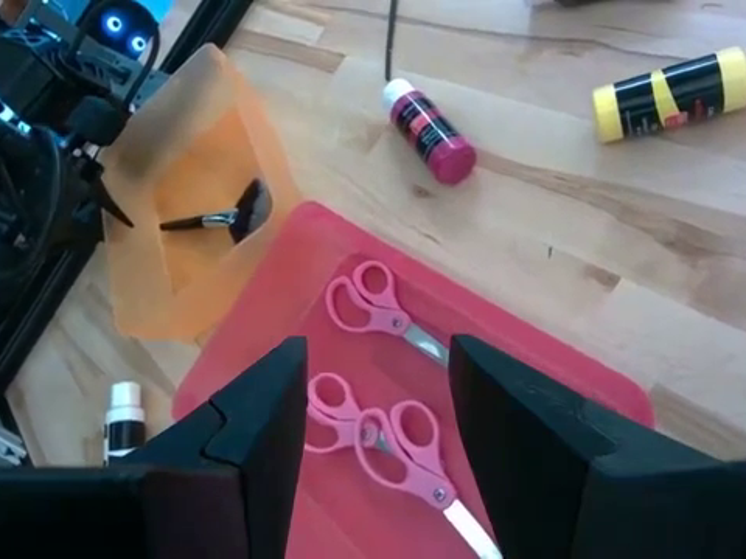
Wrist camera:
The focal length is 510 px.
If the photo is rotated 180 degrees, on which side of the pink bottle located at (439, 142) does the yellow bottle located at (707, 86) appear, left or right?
left
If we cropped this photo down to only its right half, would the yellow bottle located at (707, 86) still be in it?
yes
